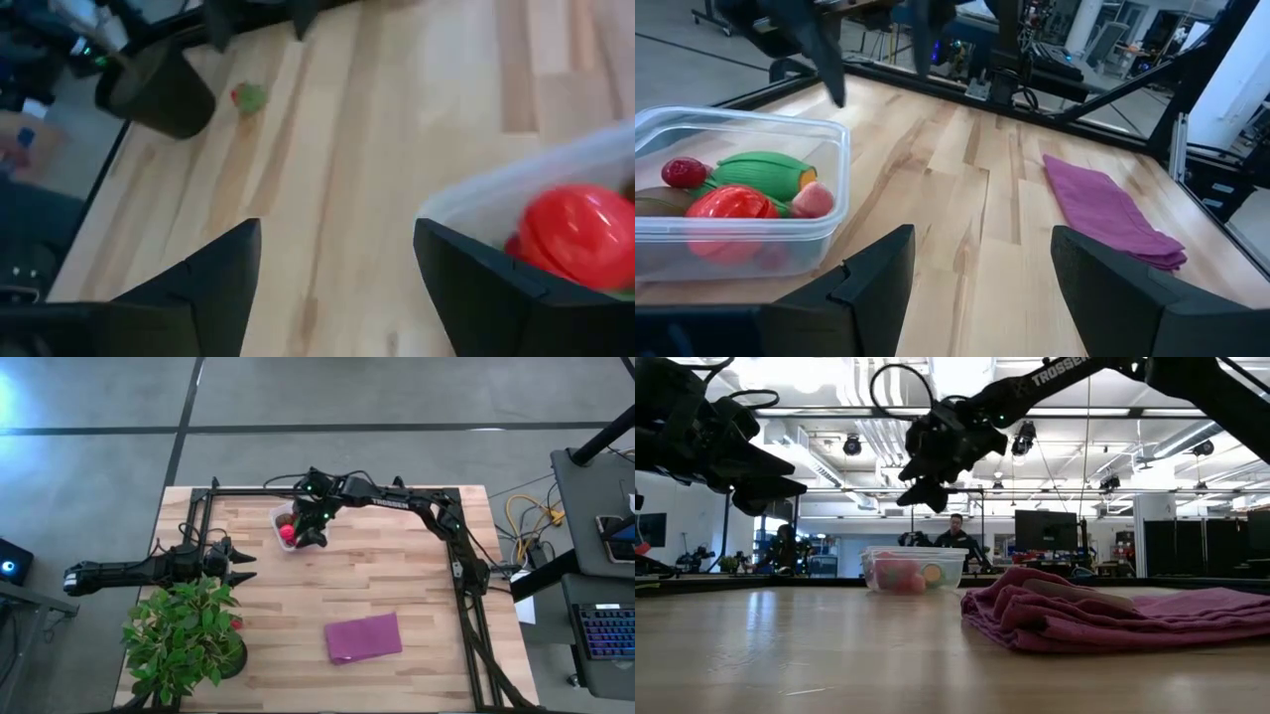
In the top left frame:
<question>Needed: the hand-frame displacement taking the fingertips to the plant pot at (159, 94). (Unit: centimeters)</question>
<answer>Left: 18.9 centimetres, up: 1.8 centimetres, forward: 27.4 centimetres.</answer>
